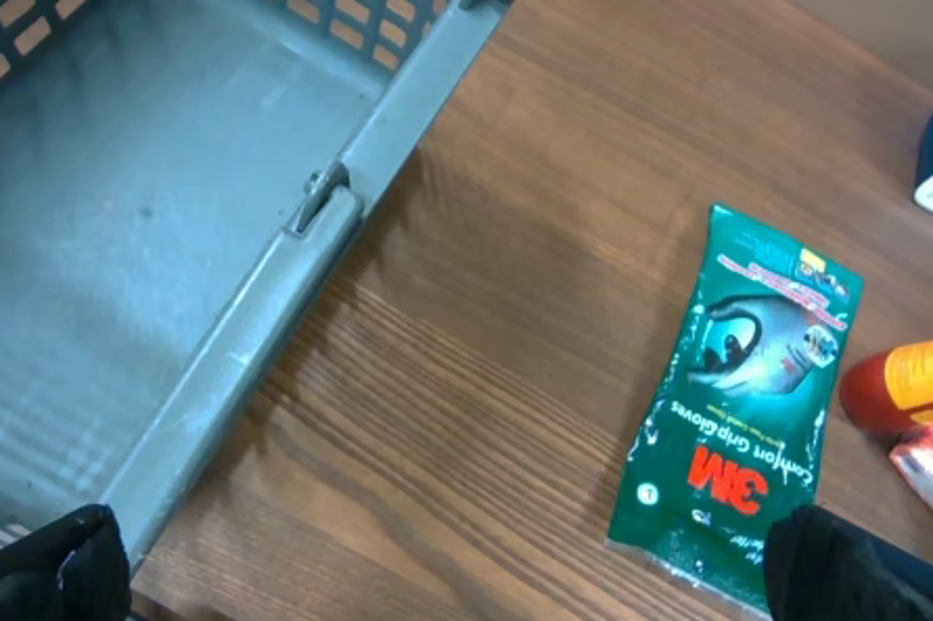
Q: how far is the green pouch from the camera along each axis (x right, y up, z backward)? give three numbers in cm.
A: (18.9, -10.3, -47.2)
